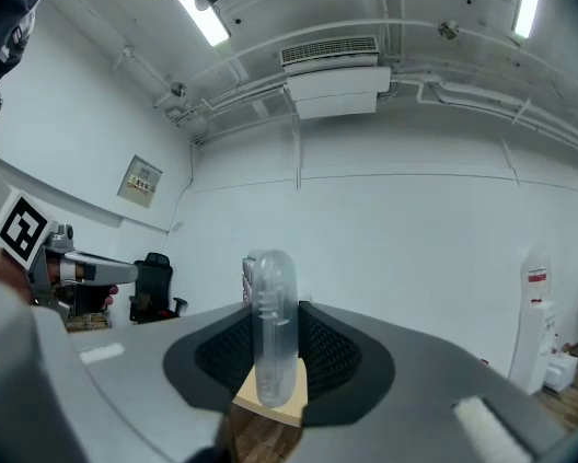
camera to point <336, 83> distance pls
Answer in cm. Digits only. 117.0
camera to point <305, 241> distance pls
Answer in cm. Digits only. 146.5
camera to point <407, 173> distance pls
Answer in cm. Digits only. 130.7
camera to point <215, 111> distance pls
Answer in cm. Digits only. 175.0
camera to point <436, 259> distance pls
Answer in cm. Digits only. 106.9
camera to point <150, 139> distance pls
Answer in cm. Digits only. 158.0
